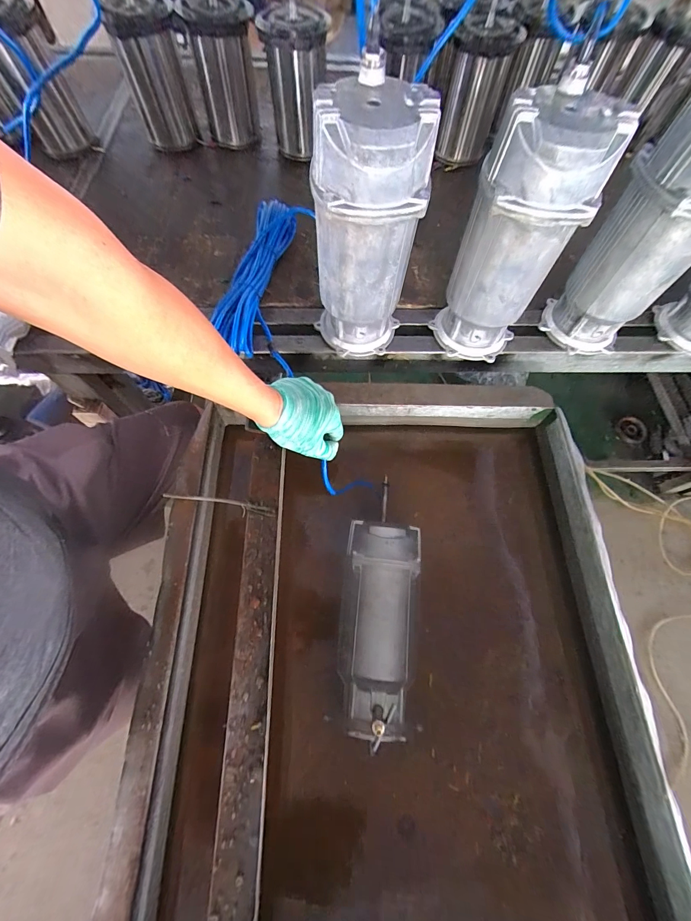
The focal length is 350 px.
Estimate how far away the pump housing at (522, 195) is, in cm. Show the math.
Edge pixels: (589, 63), (451, 355)
Physical size ≈ 43.6 cm
Size in the image = √((589 - 451)² + (355 - 63)²) = 323 px
Depth = focal length · physical size / size in the image = 350 · 43.6 / 323 = 47.2 cm
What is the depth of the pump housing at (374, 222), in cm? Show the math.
Edge pixels: (380, 48), (363, 355)
Physical size ≈ 40.7 cm
Size in the image = √((380 - 363)² + (355 - 48)²) = 307 px
Depth = focal length · physical size / size in the image = 350 · 40.7 / 307 = 46.4 cm
